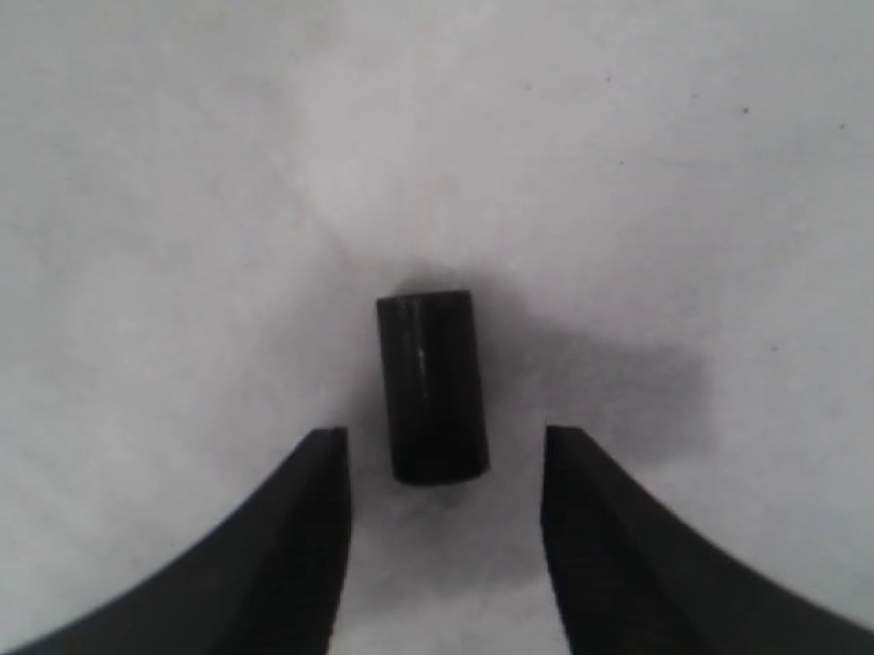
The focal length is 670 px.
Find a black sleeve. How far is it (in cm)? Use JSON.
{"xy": [432, 386], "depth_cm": 11.1}
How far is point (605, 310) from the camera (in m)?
0.131
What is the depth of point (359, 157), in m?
0.126
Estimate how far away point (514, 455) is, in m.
0.129
